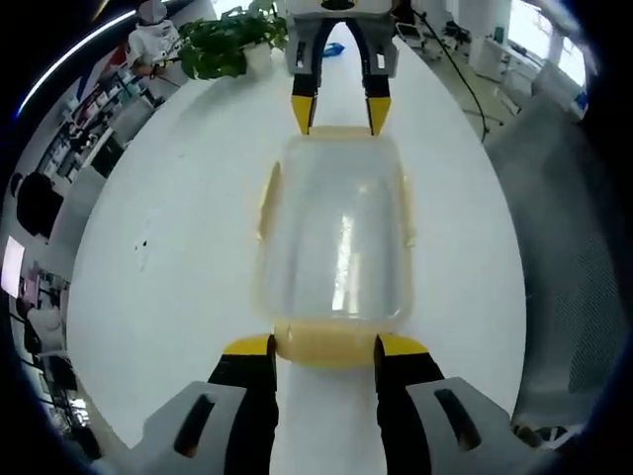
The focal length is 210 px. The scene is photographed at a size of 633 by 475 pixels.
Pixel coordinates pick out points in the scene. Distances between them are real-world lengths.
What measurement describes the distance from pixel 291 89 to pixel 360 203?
384 mm

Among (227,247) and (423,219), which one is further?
(227,247)

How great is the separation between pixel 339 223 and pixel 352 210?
0.069ft

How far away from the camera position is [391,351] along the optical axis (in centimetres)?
8.6

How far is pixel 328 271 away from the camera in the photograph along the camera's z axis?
20.5 cm

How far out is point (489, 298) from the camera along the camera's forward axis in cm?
17.4

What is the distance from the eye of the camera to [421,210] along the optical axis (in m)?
0.23

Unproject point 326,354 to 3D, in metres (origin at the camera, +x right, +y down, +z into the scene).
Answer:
(0.002, 0.070, 0.111)

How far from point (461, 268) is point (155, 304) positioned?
0.41 metres

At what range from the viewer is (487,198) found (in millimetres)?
223

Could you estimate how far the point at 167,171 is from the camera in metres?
0.36

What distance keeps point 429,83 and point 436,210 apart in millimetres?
395

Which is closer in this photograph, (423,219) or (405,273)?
(405,273)

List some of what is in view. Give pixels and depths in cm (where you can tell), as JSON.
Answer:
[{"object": "potted plant", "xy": [229, 42]}, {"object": "white bench", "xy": [177, 247], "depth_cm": 26.3}, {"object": "container", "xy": [336, 237], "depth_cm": 21.9}]

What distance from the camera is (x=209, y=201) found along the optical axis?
0.29 m

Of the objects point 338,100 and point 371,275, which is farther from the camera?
point 338,100

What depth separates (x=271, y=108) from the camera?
1.235 feet

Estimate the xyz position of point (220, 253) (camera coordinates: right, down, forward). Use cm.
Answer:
(-13.2, 2.1, 24.6)
